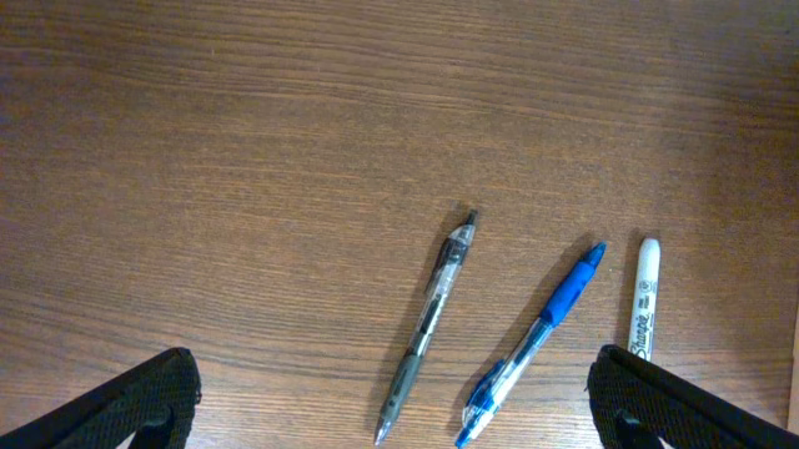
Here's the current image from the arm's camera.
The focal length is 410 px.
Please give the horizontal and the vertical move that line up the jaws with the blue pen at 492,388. The move is 5.3 centimeters to the right and 11.3 centimeters down.
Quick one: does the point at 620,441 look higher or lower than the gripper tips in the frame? The point at 620,441 is lower in the frame.
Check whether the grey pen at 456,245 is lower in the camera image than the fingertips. No.
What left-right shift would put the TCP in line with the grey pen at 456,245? Around 3.3 centimeters to the right.
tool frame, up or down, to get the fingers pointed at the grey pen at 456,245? For pointing at the grey pen at 456,245, the required vertical shift in the tool frame is down.
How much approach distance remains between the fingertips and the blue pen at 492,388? Estimated 9.6 centimeters.
